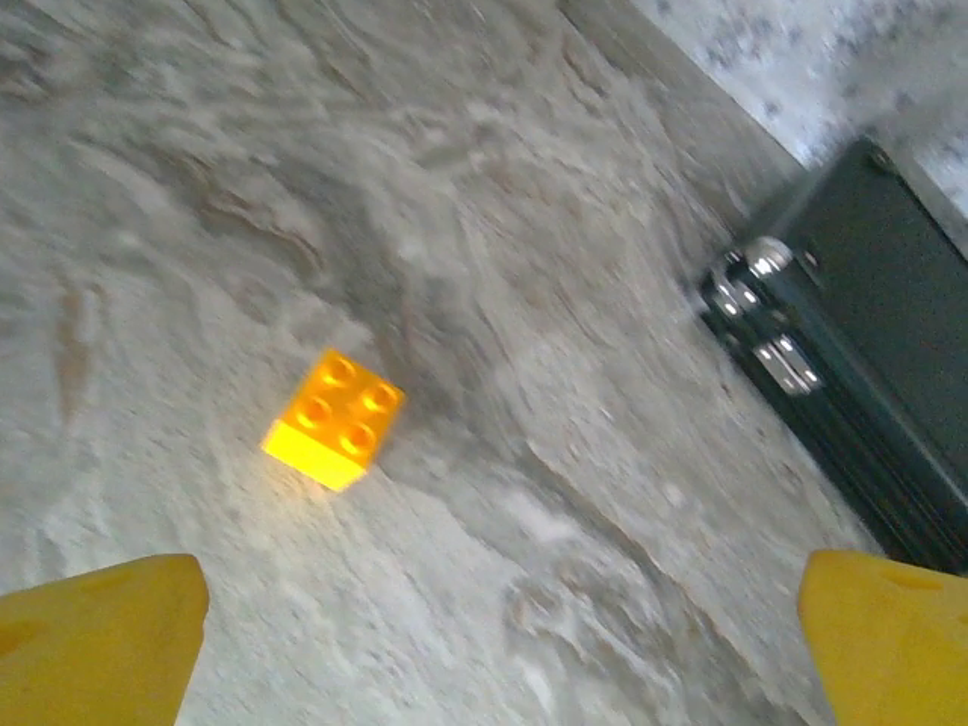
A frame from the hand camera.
How far is the orange-yellow brick at (x=330, y=431) beyond where the jaws currently end, along the gripper axis? Use cm.
~9.4 cm.
Where along the depth axis is the black case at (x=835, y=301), counting from the camera? Use cm.
~31.6 cm.
With respect to the gripper, is the black case located on the left or on the right?
Right.
